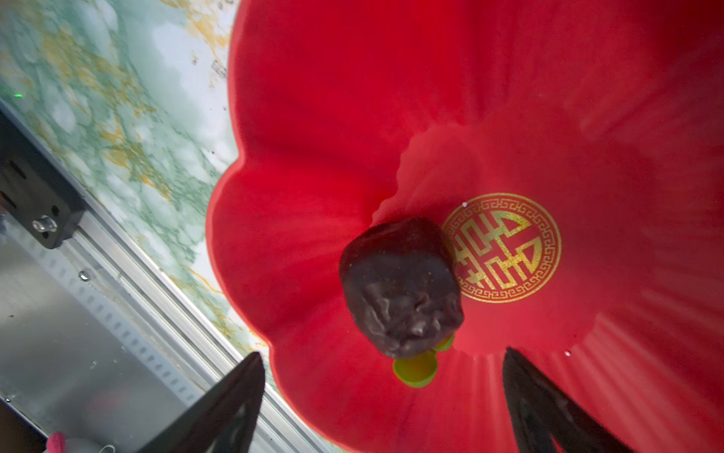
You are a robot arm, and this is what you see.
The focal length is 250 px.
[INFO] measured distance pixel x=290, y=231 to pixel x=242, y=117 (millimetres): 54
[INFO] pixel x=543, y=146 depth (millimetres): 109
[INFO] foreground pick, pixel x=400, y=318 vs pixel x=198, y=213: pixel x=400, y=318
[INFO] pixel x=242, y=117/pixel x=290, y=231 farther from lens: pixel x=290, y=231
